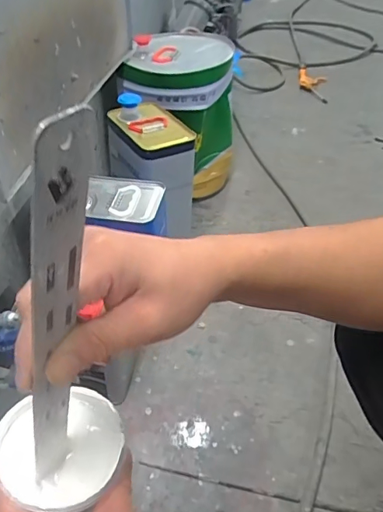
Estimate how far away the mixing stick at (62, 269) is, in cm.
24.7
